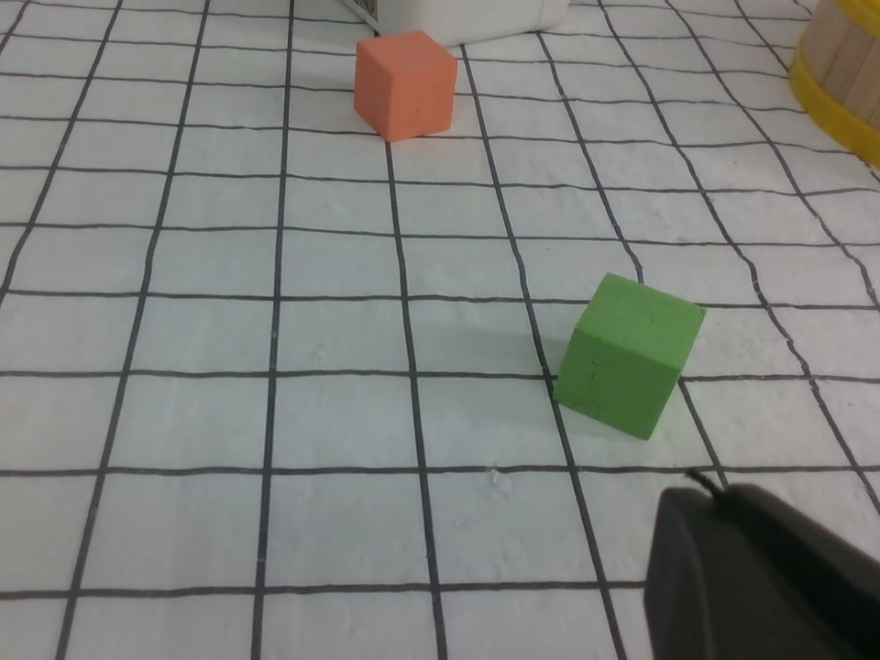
The green cube at pixel [630, 356] or the orange cube at pixel [406, 84], which one's closer?
=> the green cube
how wide the green cube at pixel [630, 356] is?
=> 3.7 cm
